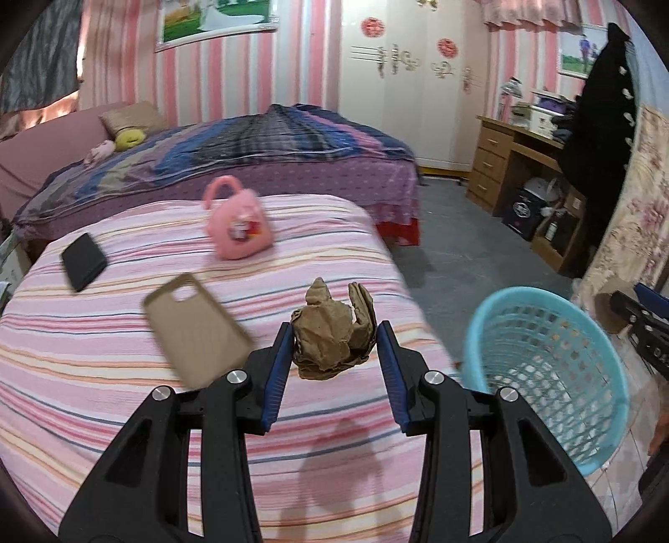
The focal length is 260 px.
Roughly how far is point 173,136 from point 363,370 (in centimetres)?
175.7

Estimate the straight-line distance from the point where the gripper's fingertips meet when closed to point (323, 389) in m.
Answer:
0.076

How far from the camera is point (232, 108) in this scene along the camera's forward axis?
7.115 feet

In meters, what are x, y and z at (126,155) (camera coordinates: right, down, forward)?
(-1.137, -0.607, 0.976)

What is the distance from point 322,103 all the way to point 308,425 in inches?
112.28

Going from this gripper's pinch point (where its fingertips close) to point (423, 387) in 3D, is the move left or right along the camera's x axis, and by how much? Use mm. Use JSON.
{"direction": "right", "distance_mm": 28}

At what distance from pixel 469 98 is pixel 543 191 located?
1.307 metres

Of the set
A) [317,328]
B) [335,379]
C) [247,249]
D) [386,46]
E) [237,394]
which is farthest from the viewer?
[386,46]

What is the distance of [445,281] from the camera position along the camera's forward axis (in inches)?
41.98

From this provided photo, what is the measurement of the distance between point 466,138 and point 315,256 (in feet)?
8.742

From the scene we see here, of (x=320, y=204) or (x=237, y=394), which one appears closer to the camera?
(x=237, y=394)

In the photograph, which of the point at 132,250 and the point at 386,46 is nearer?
the point at 132,250

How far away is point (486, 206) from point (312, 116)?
1.491 m

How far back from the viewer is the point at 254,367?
0.081m

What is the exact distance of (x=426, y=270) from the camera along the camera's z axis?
112.6 centimetres

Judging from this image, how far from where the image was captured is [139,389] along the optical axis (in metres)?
0.155

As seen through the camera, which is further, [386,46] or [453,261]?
[386,46]

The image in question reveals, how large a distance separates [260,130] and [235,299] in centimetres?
103.2

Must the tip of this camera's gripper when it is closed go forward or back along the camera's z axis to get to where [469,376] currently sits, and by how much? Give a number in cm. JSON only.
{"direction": "forward", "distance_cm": 4.8}

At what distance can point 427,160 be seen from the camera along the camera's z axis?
2294mm

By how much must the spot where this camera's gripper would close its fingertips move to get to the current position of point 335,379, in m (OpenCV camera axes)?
(0.001, 0.052, 0.055)

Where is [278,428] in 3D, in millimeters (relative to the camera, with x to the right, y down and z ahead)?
(-39, 113, 151)

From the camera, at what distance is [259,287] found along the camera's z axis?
0.862 feet

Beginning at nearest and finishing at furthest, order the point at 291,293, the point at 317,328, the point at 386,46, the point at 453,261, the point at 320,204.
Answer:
1. the point at 317,328
2. the point at 291,293
3. the point at 320,204
4. the point at 453,261
5. the point at 386,46

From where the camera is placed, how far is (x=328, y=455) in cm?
13.6

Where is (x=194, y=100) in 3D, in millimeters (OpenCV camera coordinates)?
(-1457, -1722, 1998)

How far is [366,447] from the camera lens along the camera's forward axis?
14.0 cm
